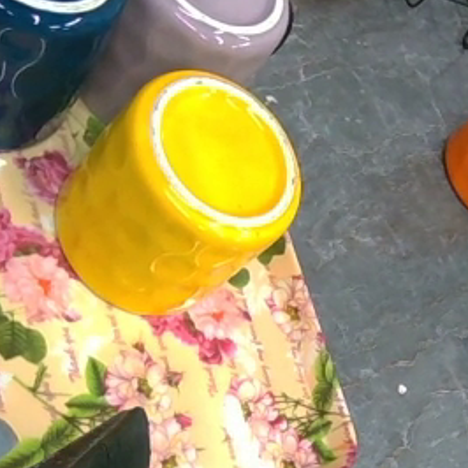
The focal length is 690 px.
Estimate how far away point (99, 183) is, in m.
0.284
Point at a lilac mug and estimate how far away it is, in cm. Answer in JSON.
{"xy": [208, 9], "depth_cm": 30.1}
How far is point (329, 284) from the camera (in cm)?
42.4
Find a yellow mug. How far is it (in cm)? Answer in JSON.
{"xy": [185, 190], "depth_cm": 26.7}
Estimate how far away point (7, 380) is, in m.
0.291
